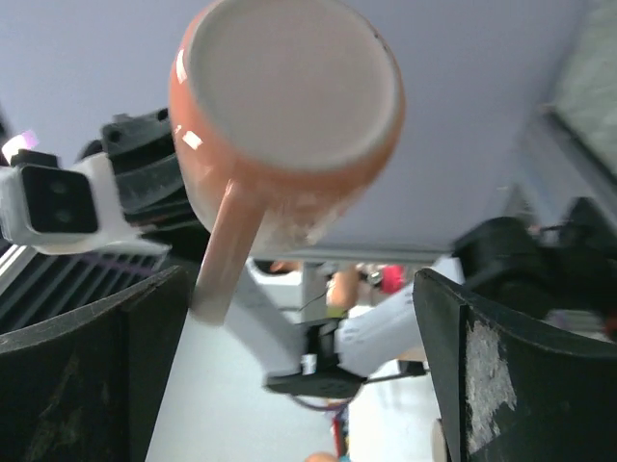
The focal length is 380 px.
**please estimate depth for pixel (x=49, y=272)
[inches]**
approx. 101.2 in

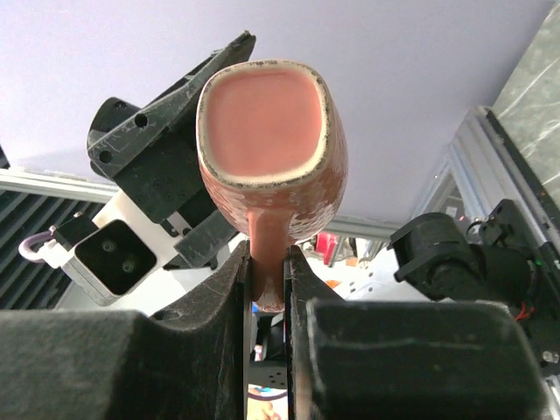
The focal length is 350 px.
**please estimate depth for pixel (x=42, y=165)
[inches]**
approx. 29.1 in

